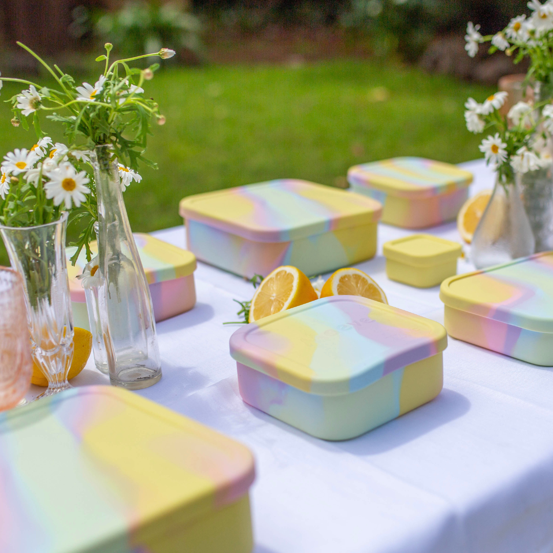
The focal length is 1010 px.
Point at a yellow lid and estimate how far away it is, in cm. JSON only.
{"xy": [422, 250], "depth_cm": 116.0}
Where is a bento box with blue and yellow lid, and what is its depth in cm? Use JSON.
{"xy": [339, 364], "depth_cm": 83.1}
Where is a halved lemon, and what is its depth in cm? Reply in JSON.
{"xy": [281, 292], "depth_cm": 100.7}
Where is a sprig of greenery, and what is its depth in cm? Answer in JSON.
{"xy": [246, 304], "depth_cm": 107.4}
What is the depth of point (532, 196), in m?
1.187
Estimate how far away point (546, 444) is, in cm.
82.5
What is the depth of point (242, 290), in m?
1.166
